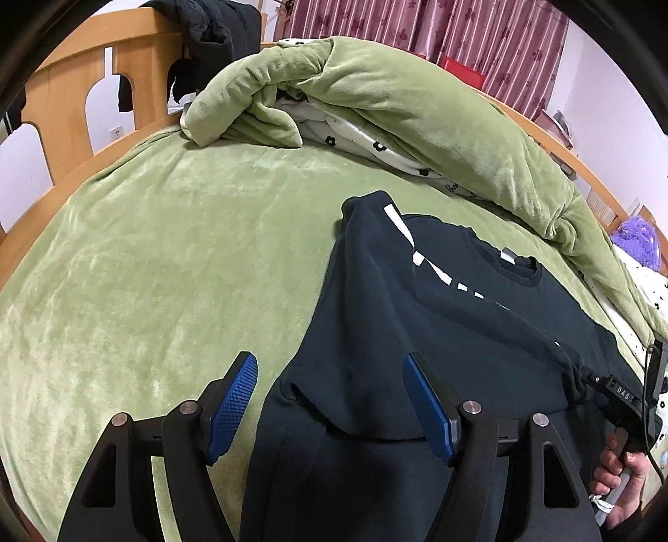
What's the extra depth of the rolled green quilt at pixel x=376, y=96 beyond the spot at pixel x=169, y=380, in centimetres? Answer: 18.0 centimeters, approximately.
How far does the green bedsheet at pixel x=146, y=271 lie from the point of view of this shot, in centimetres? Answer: It's 23.3 centimeters away.
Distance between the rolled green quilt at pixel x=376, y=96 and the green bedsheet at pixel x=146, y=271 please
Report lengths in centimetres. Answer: Approximately 44.5 centimeters.
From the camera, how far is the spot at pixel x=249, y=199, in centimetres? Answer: About 33.6 centimeters.
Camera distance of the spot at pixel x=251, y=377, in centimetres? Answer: It's roughly 11.1 centimeters from the lens.
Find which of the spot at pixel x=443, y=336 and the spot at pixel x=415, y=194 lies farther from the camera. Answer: The spot at pixel x=415, y=194 sits farther back.
